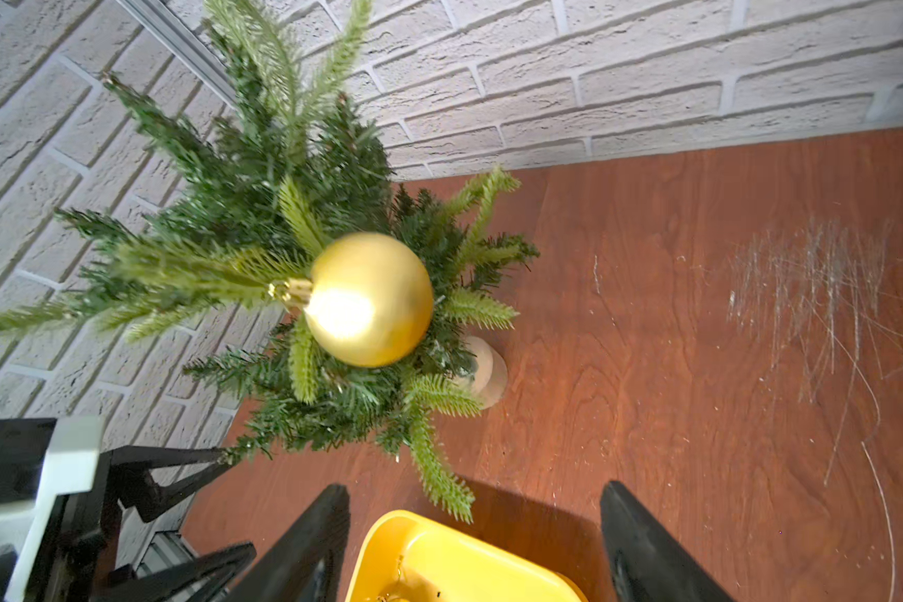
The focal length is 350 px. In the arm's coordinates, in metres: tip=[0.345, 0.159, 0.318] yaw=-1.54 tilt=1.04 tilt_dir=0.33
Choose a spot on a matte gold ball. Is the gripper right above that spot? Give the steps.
Matte gold ball: at (369, 309)
Spot straight below the gripper: (620, 513)
Offset right in the image: about -0.050 m
Offset up in the image: about 0.067 m
Image right, in the arm's axes = (cos(yaw), sin(yaw)) = (cos(-1.54), sin(-1.54)) = (0.031, -1.000)
Image up, in the arm's axes = (-sin(yaw), cos(yaw)) = (1.000, 0.031)
Move = offset right * image right + offset up * image up = -0.050 * (0.031, -1.000) + 0.067 * (1.000, 0.031) = (0.065, 0.052) m
Goal = tip + move = (0.345, 0.159) + (0.065, 0.052) = (0.410, 0.211) m
Length of the move = sqrt(0.065^2 + 0.052^2) = 0.083 m
Lined up (within 0.02 m)? 0.083 >= 0.02, so no
